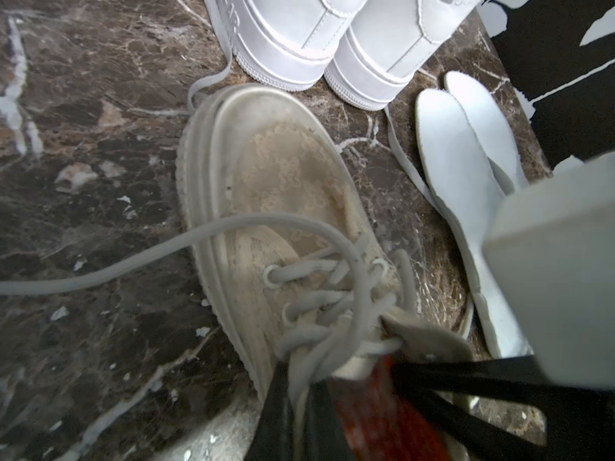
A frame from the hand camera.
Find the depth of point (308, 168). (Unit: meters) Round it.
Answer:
about 0.14 meters
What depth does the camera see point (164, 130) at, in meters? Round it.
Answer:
about 0.14 meters
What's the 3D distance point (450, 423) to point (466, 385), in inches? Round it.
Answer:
about 1 inch
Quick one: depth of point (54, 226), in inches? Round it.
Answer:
about 4 inches
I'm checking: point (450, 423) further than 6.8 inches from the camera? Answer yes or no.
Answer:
no
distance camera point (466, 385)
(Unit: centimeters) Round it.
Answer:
about 11 centimeters
